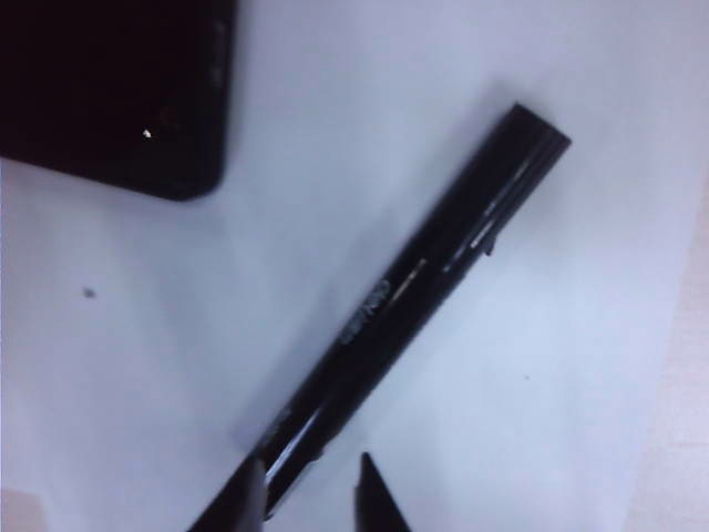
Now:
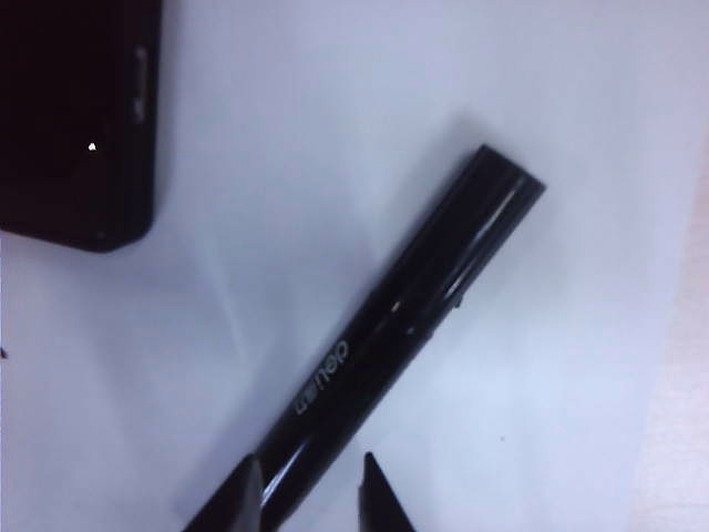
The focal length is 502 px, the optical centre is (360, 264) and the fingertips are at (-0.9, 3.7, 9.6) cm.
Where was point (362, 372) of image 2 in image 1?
[401, 309]
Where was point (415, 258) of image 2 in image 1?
[452, 205]
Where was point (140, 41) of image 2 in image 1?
[219, 17]
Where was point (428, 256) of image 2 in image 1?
[462, 203]
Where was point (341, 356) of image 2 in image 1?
[383, 293]
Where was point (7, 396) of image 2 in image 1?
[89, 330]
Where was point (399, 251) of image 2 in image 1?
[438, 202]
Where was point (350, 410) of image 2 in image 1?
[390, 342]
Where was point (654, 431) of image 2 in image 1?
[667, 372]
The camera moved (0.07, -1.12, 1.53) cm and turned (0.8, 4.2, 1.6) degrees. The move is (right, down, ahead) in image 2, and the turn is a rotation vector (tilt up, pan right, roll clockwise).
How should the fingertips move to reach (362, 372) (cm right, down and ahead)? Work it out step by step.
Match in image 1: (401, 309)
Lens distortion: small
Without the rotation = (401, 309) rotated by (-0.8, -4.2, -1.6) degrees = (365, 315)
Disparity in y = 315 - 372 = -57 px
Pixels from centre = 315 - 264 = 51 px
Depth = (focal length × move down - pixels from centre × move ahead) / disparity = (502 × (-1.12) - 51 × 1.53) / (-57) = (-562.24 - 78.03) / (-57) = -640.27 / (-57) = 11.2 cm
Right of the camera = (x - centre x) × depth / focal length = (362 - 360) × 11.2 / 502 = 0.0 cm
Down from the camera = (y - centre y) × depth / focal length = (372 - 264) × 11.2 / 502 = 2.4 cm
From the fingertips = (right, down, depth) - fingertips = (0.0, 2.4, 11.2) - (-0.9, 3.7, 9.6) = (0.9, -1.3, 1.6) cm
Would closing now pinch that exact spot? no
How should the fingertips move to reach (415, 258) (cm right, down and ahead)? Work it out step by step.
Match in image 1: (452, 205)
Lens distortion: small
Without the rotation = (452, 205) rotated by (-0.8, -4.2, -1.6) degrees = (413, 211)
Disparity in y = 211 - 258 = -47 px
Pixels from centre = 211 - 264 = -53 px
Depth = (focal length × move down - pixels from centre × move ahead) / disparity = (502 × (-1.12) - (-53) × 1.53) / (-47) = (-562.24 - (-81.09)) / (-47) = -481.15 / (-47) = 10.2 cm
Right of the camera = (x - centre x) × depth / focal length = (415 - 360) × 10.2 / 502 = 1.1 cm
Down from the camera = (y - centre y) × depth / focal length = (258 - 264) × 10.2 / 502 = -0.1 cm
From the fingertips = (right, down, depth) - fingertips = (1.1, -0.1, 10.2) - (-0.9, 3.7, 9.6) = (2.0, -3.8, 0.6) cm
Would closing now pinch that exact spot? no
